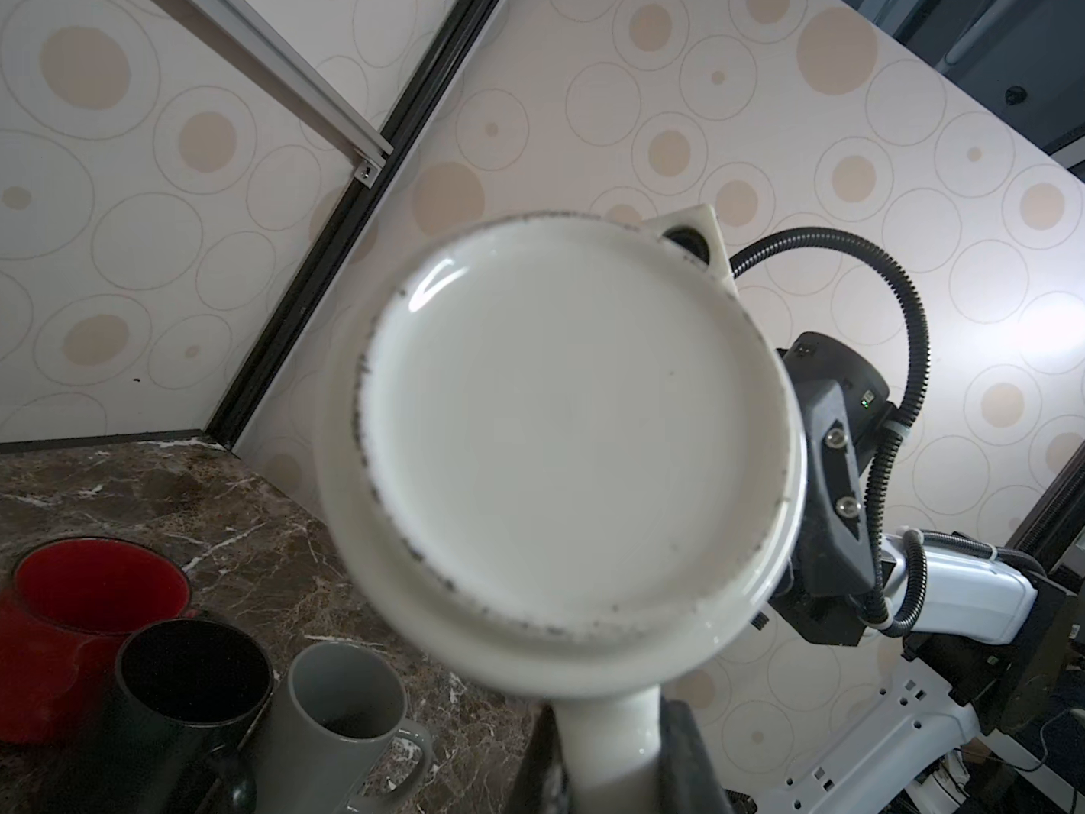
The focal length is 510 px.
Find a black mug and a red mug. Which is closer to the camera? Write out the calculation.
Black mug: at (120, 803), depth ≈ 27.8 cm
Red mug: at (89, 590), depth ≈ 35.1 cm
Compare the depths: 27.8 < 35.1
Answer: black mug
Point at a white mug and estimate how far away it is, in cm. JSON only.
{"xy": [563, 440], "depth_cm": 7.0}
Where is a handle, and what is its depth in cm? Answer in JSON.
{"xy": [364, 806], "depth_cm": 36.9}
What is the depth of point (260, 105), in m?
0.53
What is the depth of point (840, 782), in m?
0.42
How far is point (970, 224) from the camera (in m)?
0.69
